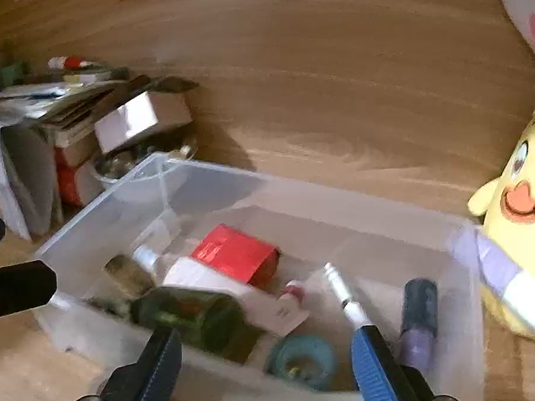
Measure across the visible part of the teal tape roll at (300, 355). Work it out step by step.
True span ~ 4.1 cm
Edges: (271, 348), (336, 369)
Apparent span = sqrt((336 - 271)**2 + (369 - 348)**2) = 68 px
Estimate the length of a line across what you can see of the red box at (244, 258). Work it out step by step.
True span ~ 6.3 cm
Edges: (201, 240), (276, 272)
Apparent span = sqrt((276 - 201)**2 + (272 - 240)**2) = 82 px
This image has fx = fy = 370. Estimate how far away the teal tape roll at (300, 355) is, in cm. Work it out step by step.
Distance = focal length * true span / apparent span = 370 * 4.1 / 68 = 22.3 cm
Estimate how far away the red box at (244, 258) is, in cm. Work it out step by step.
Distance = focal length * true span / apparent span = 370 * 6.3 / 82 = 28.4 cm
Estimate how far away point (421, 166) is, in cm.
32.6
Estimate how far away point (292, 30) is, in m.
0.29
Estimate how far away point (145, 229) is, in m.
0.30
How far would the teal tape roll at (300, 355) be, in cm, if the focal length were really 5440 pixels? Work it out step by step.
Distance = focal length * true span / apparent span = 5440 * 4.1 / 68 = 328.0 cm
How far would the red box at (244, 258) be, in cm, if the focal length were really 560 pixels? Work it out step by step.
Distance = focal length * true span / apparent span = 560 * 6.3 / 82 = 43.0 cm
